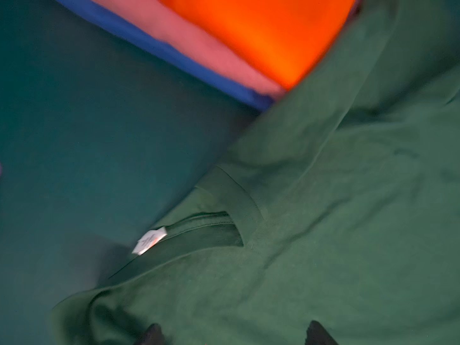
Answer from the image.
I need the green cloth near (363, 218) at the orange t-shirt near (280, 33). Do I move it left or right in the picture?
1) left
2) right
1
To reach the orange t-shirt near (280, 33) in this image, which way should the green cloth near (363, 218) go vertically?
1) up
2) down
1
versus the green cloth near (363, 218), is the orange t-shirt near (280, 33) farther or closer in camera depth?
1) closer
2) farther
1
